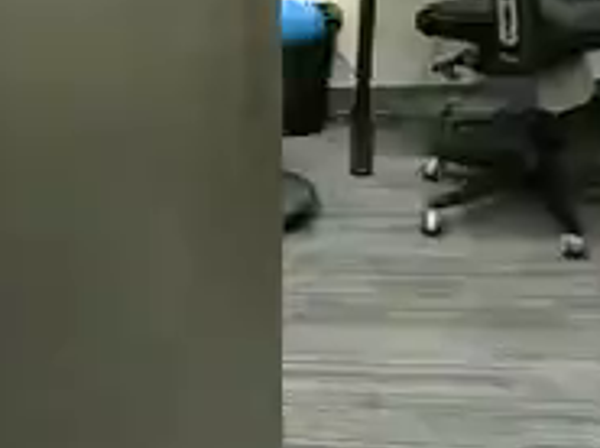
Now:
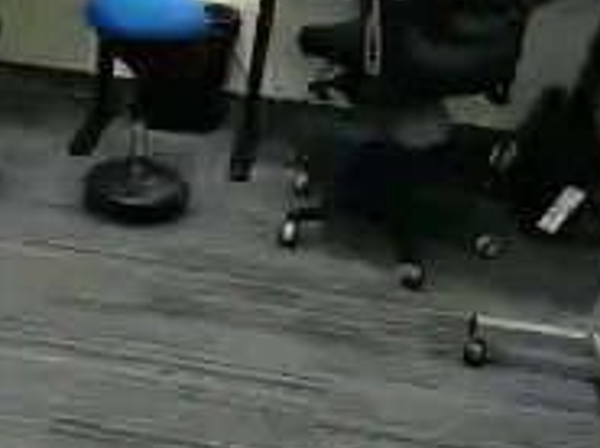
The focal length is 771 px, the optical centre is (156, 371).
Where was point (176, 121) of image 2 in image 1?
[298, 125]
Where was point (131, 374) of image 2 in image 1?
[303, 388]
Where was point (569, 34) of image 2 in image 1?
out of view
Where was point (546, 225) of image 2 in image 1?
out of view
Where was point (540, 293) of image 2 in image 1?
out of view
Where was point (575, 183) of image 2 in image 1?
out of view
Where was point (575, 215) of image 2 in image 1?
out of view
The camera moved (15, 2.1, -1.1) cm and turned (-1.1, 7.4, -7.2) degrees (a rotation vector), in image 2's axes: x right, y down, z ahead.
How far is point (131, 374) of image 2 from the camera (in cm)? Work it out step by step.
In image 1: (303, 388)
Lens distortion: small
Corrected for the turn = (303, 388) rotated by (1.1, -7.4, 7.2) degrees = (200, 385)
Parallax in x = 200 − 131 = 69 px
Pixels from centre = 200 − 156 = 44 px
Depth = (focal length × move right − pixels from centre × move ahead) ÷ parallax = (771 × 15 − 44 × (-1.1)) ÷ 69 = (11565 − (-48.4)) ÷ 69 = 11613.4 ÷ 69 = 168.3 cm
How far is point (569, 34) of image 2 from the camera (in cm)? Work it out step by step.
In image 1: out of view, so can't triangulate
Depth by eye ≈ 259.2 cm
